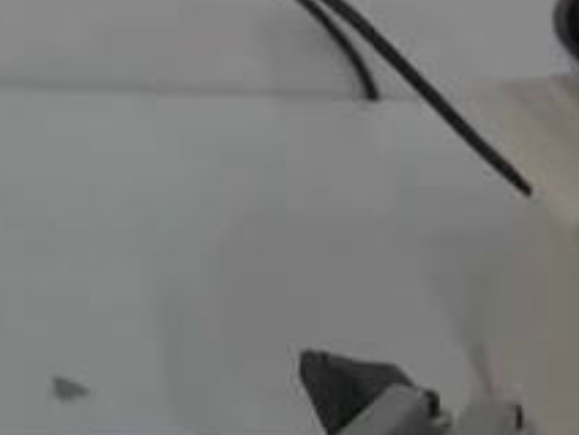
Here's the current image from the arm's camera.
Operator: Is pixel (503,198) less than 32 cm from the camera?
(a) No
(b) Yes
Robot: (a)
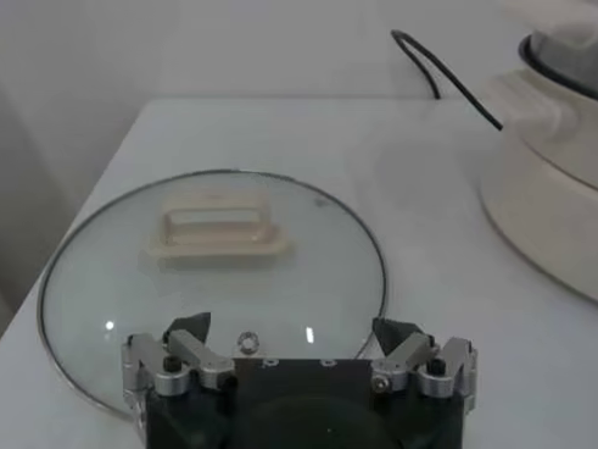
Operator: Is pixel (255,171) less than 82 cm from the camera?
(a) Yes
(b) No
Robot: (a)
